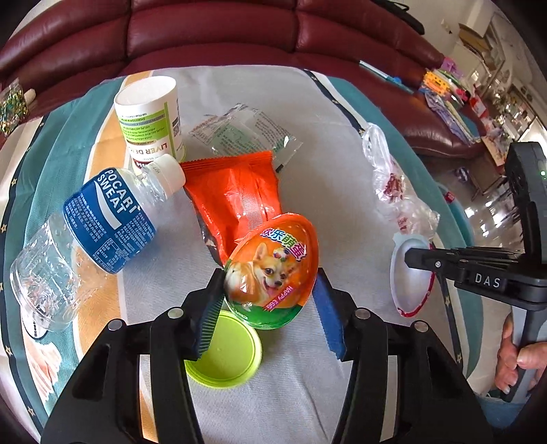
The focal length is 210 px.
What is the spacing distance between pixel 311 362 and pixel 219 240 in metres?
0.12

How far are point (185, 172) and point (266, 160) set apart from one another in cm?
7.0

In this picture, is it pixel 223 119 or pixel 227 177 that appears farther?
pixel 223 119

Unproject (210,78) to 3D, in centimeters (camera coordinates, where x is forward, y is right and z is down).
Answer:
(28.5, -9.6, -24.2)

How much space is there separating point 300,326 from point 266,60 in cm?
70.2

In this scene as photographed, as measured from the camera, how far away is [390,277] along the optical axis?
0.15 metres

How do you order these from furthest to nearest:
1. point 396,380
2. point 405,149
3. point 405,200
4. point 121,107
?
point 405,149 > point 405,200 > point 396,380 > point 121,107

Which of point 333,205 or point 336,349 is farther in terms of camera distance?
point 333,205

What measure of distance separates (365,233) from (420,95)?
54.24 inches

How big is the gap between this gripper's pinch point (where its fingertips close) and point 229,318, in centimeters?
4.2

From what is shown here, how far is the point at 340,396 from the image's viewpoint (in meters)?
0.12

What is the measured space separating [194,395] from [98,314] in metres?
0.09

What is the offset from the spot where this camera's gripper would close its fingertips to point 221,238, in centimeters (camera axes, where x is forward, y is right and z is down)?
(1.8, -3.3, -2.3)

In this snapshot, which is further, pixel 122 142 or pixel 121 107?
pixel 122 142

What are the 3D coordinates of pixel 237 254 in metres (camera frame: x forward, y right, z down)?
(0.108, -0.016, 0.017)

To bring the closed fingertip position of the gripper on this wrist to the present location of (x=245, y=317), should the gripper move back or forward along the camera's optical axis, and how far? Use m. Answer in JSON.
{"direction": "back", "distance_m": 0.031}

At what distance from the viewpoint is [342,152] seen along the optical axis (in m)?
0.24

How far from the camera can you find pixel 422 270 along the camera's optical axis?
0.15 metres

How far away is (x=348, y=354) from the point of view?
0.06 m

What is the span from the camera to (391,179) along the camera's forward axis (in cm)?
18.9

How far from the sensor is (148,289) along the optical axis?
0.13 m

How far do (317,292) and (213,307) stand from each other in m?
0.05

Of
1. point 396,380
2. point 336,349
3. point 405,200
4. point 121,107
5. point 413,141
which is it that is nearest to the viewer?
point 336,349

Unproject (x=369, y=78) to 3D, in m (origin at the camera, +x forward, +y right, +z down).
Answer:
(0.655, 0.430, -0.605)

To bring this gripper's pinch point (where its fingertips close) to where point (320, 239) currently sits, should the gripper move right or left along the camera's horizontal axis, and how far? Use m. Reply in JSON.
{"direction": "right", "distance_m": 0.046}

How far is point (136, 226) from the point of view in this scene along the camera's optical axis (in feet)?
0.36

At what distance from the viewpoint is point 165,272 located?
5.56 inches
